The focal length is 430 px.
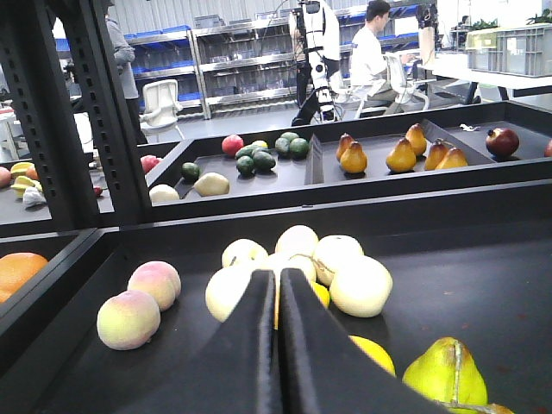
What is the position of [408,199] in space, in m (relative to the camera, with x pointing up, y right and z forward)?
(-0.010, 0.245, 0.783)

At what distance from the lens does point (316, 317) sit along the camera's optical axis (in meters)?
0.089

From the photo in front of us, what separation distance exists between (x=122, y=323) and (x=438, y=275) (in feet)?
1.525

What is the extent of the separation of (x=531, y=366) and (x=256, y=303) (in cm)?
49.3

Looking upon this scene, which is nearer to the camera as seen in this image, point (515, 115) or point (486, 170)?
point (486, 170)

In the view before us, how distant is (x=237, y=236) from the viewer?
2.688 feet

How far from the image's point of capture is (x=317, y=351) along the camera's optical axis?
76mm

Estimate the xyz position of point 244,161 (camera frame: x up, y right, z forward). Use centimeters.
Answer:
(9.9, -9.1, 128.8)

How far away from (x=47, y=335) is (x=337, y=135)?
118.8cm

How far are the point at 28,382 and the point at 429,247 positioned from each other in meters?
0.622

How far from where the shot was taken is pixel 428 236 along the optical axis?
0.781 metres

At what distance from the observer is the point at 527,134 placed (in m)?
1.303

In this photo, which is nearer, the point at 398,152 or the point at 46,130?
the point at 46,130

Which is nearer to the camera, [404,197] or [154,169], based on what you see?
[404,197]

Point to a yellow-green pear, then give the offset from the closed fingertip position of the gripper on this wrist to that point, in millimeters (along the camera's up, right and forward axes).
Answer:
[444,373], offset (-131, 152, 264)

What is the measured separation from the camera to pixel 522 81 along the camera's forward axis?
1.924m

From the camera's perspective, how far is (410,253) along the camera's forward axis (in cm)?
73.3

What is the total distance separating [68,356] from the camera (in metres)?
0.594
